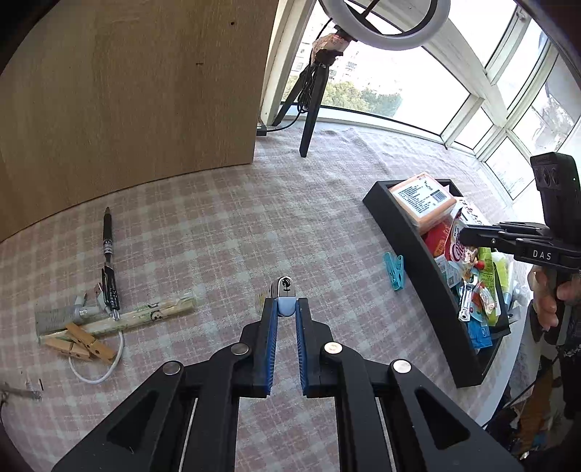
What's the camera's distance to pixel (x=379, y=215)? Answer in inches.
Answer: 13
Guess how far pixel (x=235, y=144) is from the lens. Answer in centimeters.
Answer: 28
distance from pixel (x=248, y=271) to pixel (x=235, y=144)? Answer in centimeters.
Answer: 18
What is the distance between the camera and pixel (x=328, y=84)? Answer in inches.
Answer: 16
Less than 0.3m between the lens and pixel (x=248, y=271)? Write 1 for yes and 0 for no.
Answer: 1
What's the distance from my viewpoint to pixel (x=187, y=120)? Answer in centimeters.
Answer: 22
